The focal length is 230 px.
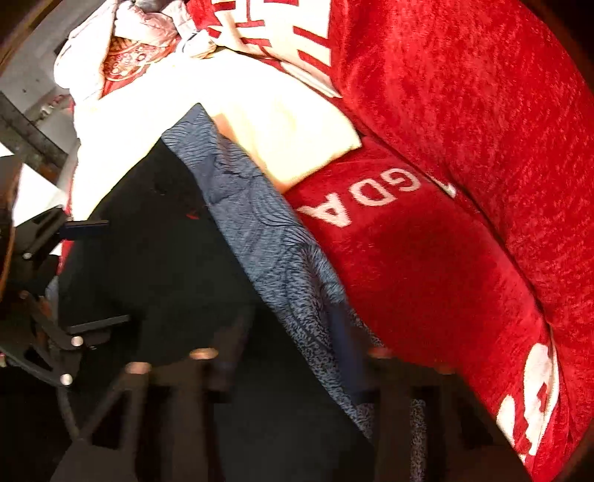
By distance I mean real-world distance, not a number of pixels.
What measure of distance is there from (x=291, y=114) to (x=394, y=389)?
0.20 meters

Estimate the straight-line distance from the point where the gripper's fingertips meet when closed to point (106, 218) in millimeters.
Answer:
168

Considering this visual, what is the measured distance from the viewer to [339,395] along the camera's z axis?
0.274 feet

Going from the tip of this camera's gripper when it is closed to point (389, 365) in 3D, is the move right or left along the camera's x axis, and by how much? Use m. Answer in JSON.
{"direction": "right", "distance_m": 0.031}

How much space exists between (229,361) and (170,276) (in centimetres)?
7.6

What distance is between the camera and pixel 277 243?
0.370 feet

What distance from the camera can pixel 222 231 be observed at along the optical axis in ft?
0.41

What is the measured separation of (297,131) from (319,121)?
2.0 centimetres

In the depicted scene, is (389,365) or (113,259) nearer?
(389,365)

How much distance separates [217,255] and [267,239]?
31mm

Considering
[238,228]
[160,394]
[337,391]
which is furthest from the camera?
[238,228]

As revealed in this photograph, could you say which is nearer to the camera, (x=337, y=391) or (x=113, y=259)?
(x=337, y=391)

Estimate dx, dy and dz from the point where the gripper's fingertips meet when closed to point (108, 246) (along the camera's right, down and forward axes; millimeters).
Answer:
(-140, -42, 0)

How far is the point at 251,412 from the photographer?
0.09 m

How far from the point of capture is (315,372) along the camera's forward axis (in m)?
0.09

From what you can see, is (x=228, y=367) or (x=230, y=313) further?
(x=230, y=313)

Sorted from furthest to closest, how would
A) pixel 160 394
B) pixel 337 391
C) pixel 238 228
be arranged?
pixel 238 228
pixel 337 391
pixel 160 394

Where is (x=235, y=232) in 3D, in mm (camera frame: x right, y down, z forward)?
(-32, -12, 122)

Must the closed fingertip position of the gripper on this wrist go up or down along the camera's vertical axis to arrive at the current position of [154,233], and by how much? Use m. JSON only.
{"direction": "up", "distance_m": 0.050}

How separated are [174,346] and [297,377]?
69 millimetres

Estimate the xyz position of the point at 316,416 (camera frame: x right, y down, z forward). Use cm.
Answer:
(1.0, 7.4, 8.3)

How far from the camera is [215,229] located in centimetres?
12.7

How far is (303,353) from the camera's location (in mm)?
95

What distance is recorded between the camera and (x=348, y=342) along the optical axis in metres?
0.08

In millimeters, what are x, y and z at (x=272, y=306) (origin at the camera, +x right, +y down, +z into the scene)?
(-10, 25, 107)

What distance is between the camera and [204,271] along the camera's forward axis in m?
0.12
